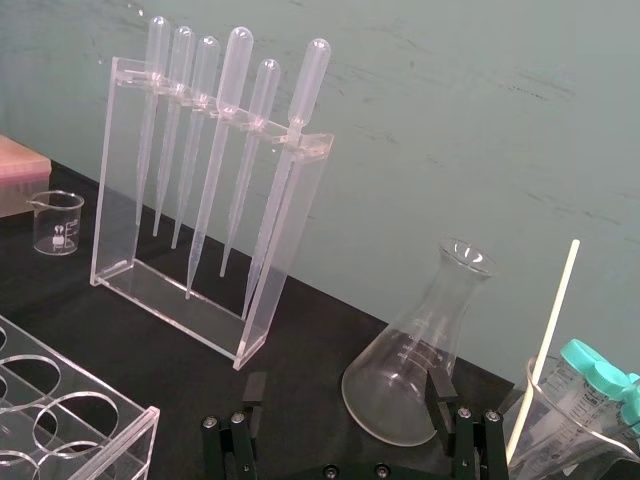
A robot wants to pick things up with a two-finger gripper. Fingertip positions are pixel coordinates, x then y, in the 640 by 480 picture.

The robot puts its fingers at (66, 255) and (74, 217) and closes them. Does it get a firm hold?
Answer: No

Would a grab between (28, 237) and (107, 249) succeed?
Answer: No

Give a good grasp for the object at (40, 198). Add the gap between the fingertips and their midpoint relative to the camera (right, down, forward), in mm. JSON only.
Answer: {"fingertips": [[8, 220], [99, 231]], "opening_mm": 72, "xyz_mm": [-249, -19, 363]}

